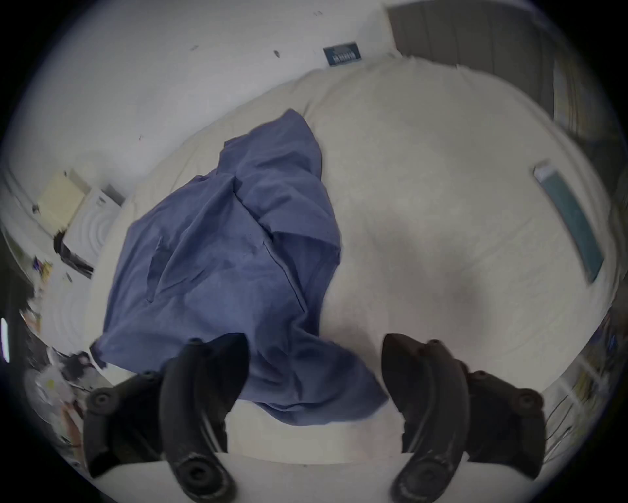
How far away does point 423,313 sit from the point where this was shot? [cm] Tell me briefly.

I'd say 11.7 cm.

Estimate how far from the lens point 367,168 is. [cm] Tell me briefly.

Maybe 19.2 cm.

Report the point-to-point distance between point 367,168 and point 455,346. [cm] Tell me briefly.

19.3 cm or so.

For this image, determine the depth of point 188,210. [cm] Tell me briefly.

It's roughly 27.2 cm from the lens.

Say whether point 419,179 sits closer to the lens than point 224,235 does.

Yes

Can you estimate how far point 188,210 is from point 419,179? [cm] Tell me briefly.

Just about 34.6 cm.

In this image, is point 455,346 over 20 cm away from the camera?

No

